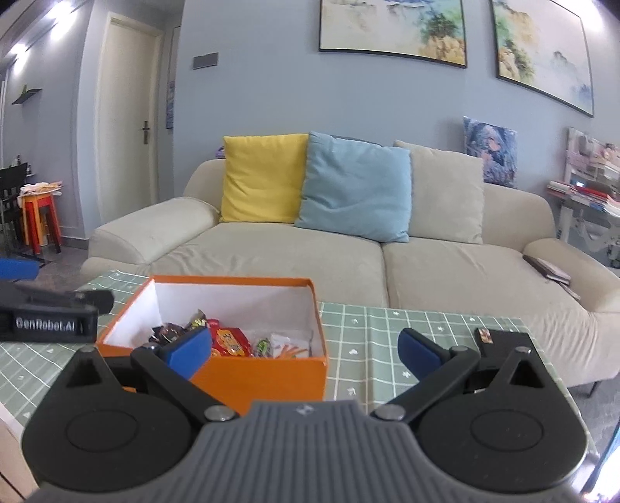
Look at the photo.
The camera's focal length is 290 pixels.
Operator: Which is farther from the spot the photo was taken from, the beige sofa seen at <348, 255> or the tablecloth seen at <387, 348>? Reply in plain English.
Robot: Looks like the beige sofa.
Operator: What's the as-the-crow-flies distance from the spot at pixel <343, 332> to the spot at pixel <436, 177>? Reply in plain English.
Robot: Around 85.4 centimeters, point to point.
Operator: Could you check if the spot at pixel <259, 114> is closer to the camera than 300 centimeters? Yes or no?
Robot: Yes
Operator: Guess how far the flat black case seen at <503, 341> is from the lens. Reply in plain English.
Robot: The flat black case seen at <503, 341> sits about 47.7 centimeters away.
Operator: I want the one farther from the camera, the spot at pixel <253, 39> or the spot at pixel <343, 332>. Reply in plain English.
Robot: That's the spot at pixel <253, 39>.
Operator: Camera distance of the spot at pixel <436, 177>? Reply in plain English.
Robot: It's 107.5 centimeters away.
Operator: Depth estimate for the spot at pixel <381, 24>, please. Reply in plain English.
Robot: It's 108.7 centimeters away.
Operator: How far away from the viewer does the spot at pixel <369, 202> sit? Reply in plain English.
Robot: Estimated at 104.8 centimeters.
